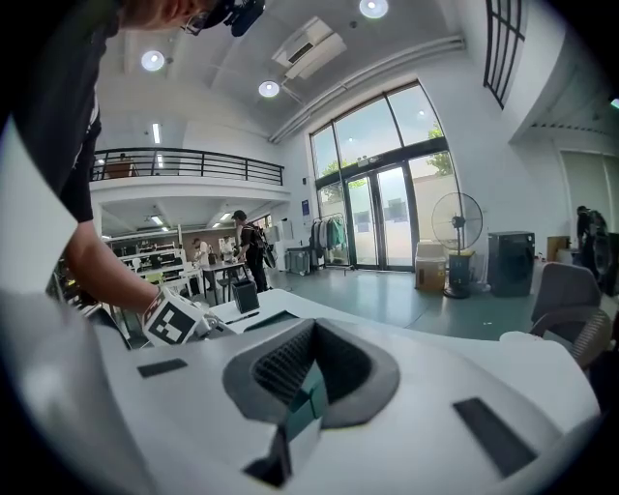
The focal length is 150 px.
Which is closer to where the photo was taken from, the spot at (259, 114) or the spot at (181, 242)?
The spot at (181, 242).
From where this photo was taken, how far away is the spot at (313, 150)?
Roughly 4.2 meters.
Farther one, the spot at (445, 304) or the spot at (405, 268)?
The spot at (405, 268).
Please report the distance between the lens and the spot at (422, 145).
Roughly 2.3 meters.
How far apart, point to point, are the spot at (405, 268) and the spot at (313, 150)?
Roughly 4.4 meters.
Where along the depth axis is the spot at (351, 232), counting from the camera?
Roughly 3.8 meters.
